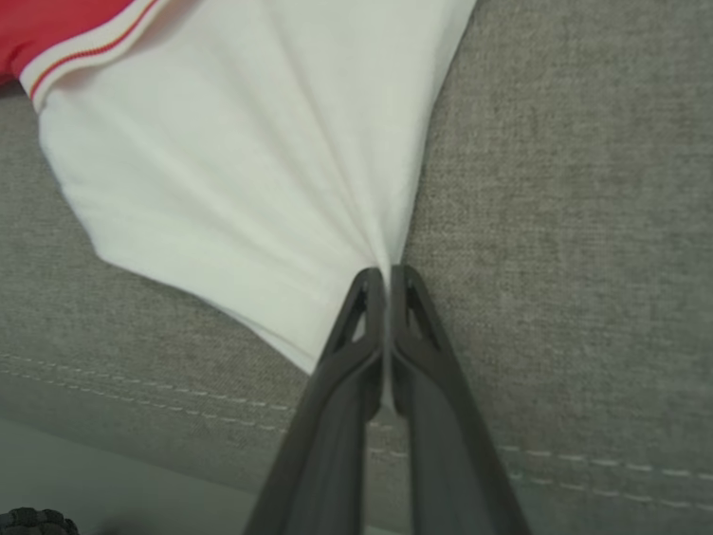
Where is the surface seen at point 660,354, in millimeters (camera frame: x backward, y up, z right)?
(-84, -16, 56)

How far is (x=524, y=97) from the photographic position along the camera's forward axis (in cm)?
10.0

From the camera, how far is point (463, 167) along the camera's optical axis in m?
0.104

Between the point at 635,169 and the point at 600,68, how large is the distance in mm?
24

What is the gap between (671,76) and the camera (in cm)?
8.9

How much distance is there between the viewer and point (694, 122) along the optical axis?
0.086 metres

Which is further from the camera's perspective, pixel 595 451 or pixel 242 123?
pixel 242 123

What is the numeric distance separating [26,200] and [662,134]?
8.11 inches

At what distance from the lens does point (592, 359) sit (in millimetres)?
89

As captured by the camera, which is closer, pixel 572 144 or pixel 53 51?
pixel 572 144

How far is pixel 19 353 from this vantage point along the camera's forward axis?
17.0 cm

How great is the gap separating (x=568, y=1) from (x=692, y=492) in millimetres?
103

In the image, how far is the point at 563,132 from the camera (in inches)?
3.78

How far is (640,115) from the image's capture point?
9.0cm

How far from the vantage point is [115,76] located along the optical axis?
0.493ft

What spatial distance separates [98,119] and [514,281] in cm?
13.9

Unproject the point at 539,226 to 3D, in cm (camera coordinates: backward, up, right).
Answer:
(-9.5, 0.9, 3.8)

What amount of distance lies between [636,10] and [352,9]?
0.068 m

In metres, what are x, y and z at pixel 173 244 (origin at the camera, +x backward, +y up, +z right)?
(-0.134, 0.007, -0.052)

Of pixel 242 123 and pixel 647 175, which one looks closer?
pixel 647 175

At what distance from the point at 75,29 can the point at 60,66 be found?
0.018m
